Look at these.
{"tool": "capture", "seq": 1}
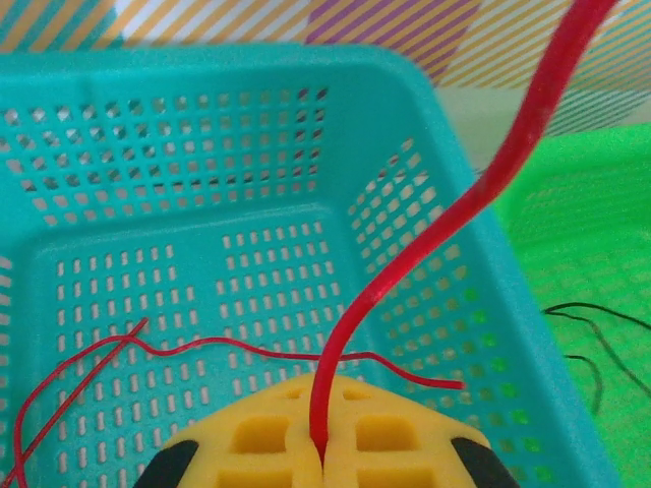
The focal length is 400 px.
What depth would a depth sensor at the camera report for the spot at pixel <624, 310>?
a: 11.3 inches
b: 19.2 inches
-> a: 11.3 inches
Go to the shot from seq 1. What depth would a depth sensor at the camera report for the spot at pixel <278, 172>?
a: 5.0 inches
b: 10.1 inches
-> b: 10.1 inches
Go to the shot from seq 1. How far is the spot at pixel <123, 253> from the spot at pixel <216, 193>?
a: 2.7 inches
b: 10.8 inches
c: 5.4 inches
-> a: 2.7 inches
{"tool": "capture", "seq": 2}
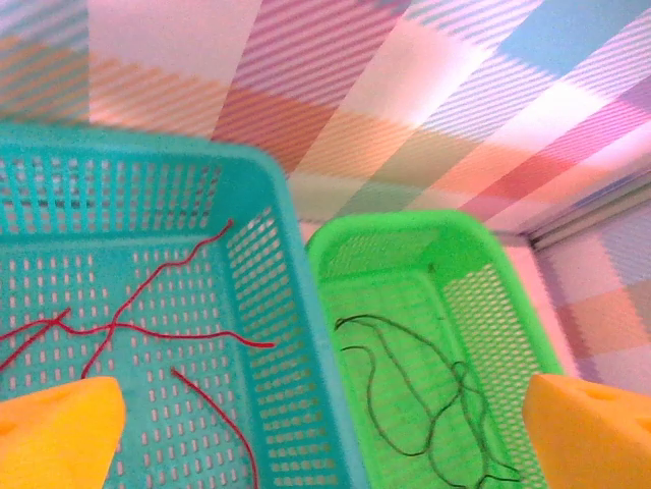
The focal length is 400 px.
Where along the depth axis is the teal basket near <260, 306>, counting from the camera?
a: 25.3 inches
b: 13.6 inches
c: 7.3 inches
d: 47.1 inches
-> b: 13.6 inches
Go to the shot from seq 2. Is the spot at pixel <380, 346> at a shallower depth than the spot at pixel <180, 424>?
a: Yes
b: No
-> b: No
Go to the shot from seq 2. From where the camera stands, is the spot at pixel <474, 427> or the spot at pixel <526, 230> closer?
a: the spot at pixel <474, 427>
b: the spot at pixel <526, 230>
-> a: the spot at pixel <474, 427>
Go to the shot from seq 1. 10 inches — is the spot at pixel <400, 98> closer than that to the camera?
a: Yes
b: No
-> a: Yes
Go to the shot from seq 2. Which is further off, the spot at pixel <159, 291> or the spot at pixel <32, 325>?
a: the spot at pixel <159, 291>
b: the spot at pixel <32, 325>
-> a: the spot at pixel <159, 291>
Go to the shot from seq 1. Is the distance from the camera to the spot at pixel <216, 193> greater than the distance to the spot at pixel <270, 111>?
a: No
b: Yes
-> b: Yes
